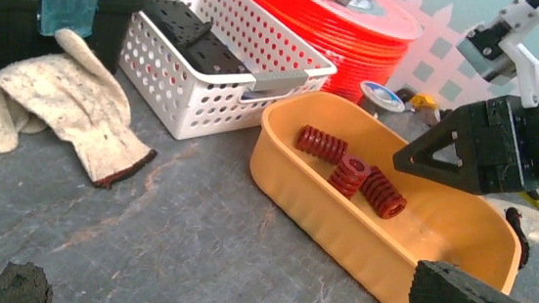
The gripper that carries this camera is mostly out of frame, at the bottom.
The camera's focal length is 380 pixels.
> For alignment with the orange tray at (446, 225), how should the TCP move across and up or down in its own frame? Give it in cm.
right by 22.3 cm, down by 15.7 cm
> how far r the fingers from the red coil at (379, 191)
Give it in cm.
around 34.3 cm
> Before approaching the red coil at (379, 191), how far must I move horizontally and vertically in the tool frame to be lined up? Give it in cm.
right by 15.1 cm, down by 12.5 cm
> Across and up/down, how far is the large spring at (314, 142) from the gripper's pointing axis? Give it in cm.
right by 8.9 cm, down by 9.0 cm
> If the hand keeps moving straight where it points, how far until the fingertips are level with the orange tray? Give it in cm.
around 26.5 cm
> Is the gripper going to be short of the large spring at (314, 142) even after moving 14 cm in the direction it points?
yes
